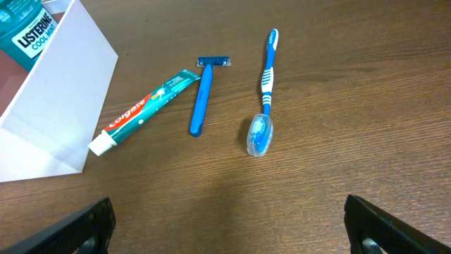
Are you pointing at the blue plastic razor located at [207, 62] closely enough that the miss is under 1.6 cm? (Y/N)
Answer:
N.
For alignment with the box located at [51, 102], would you move the gripper left or right? Use a full sentence.
Answer:
From the hand's current position, the box is to the left.
How far ahead of the fingertips, along the approach axis, is the blue-and-white toothbrush located at [258, 135], in cm? Use a full sentence.
Answer:
Along the gripper's pointing direction, the blue-and-white toothbrush located at [258, 135] lies ahead of the fingertips by 11.3 cm.
fingertips to the toothpaste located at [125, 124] under 10 cm? (Y/N)
Answer:
N.
From the tips of the fingers, how far forward along the approach axis is the box, in cm? Use a full sentence.
Answer:
Projected onto the approach axis, the distance from the fingertips to the box comes to 13.2 cm.
How far away along the pointing direction is the blue plastic razor located at [207, 62] from the gripper fingertips, in cm? Use a full sentence.
Answer:
Only counting the approach direction, the blue plastic razor located at [207, 62] is forward of the fingertip plane by 23.1 cm.
Is the blue-and-white toothbrush located at [258, 135] located on the left relative to the gripper in this image? (Y/N)
Answer:
N.
